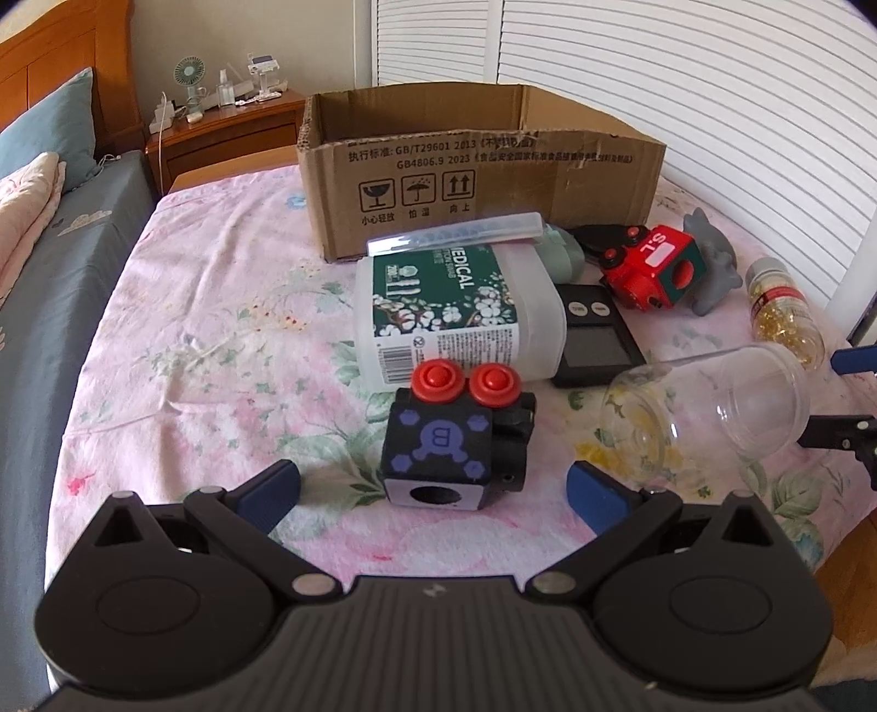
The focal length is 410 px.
What distance separates the black cube toy located at (455, 443) from the cardboard box located at (394, 159)?

Approximately 0.16 m.

Find the true width of the black cube toy located at (455, 443).

Approximately 0.05 m.

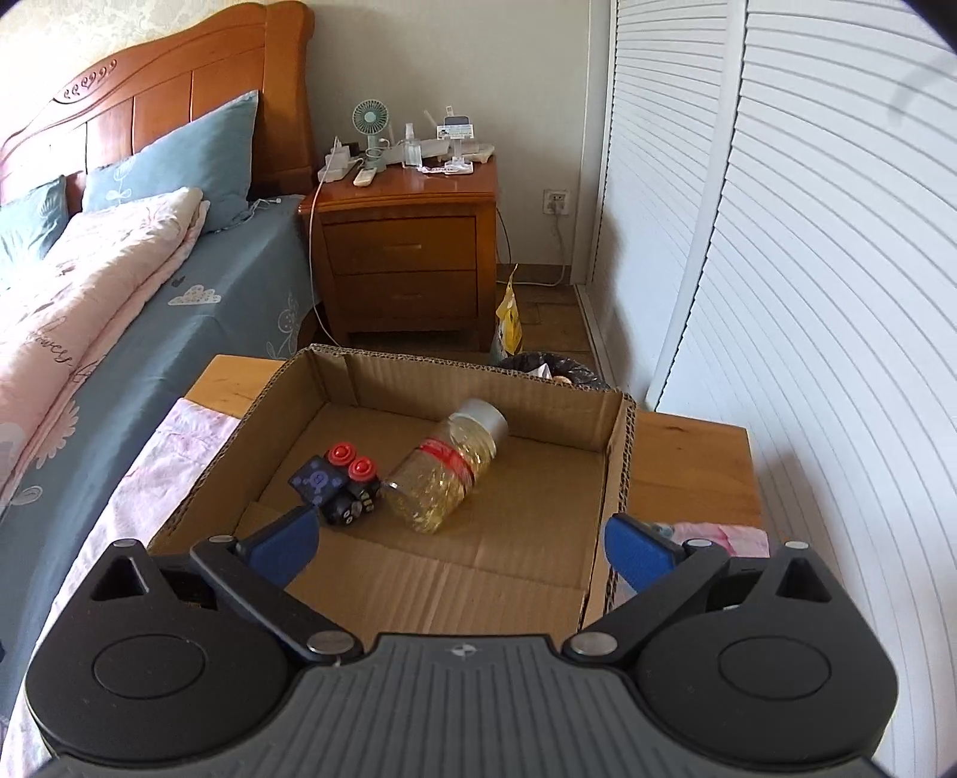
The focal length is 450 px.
What distance separates the bottle located at (433, 479) from the pink floral cloth located at (148, 241)?

Approximately 0.90 m.

Find the true width of the bottle located at (433, 479).

Approximately 0.04 m.

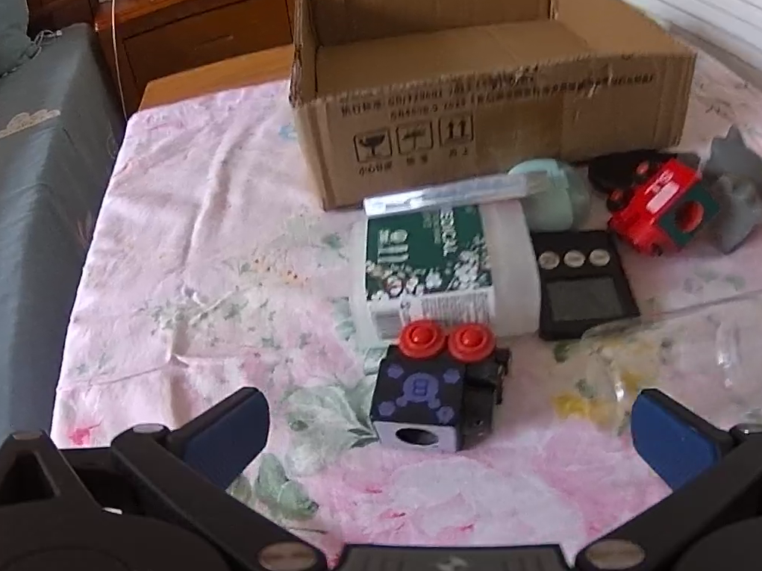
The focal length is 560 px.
What distance separates the cardboard box located at (492, 72) from the black cube toy located at (439, 388)?

Approximately 0.17 m.

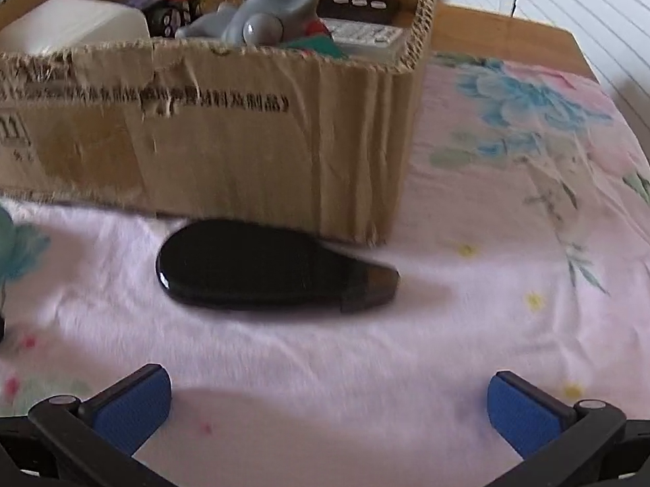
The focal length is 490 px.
What distance separates the grey toy located at (279, 13) from the white container located at (63, 22)?

Approximately 0.13 m.

